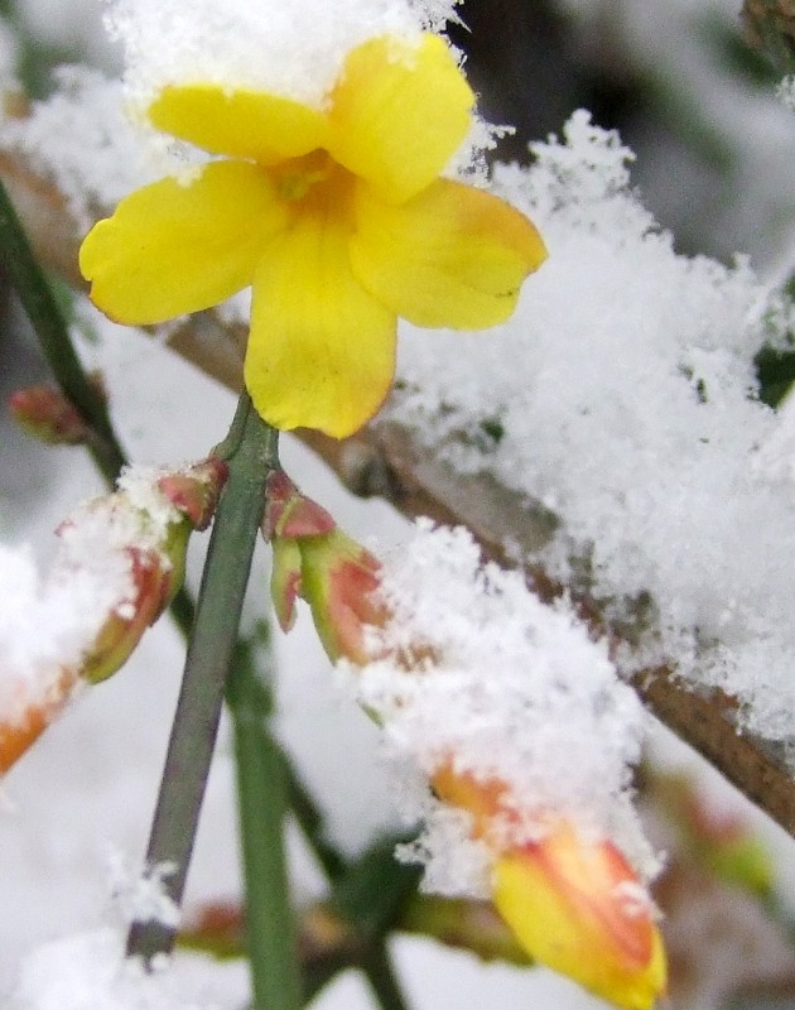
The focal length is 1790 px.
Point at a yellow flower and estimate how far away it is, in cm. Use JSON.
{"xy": [318, 227], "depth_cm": 9.4}
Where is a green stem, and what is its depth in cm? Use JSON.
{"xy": [207, 663], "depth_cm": 8.4}
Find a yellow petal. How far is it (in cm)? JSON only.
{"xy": [316, 333], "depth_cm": 9.1}
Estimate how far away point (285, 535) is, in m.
0.09
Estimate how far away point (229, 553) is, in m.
0.09
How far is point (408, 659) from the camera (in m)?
0.08
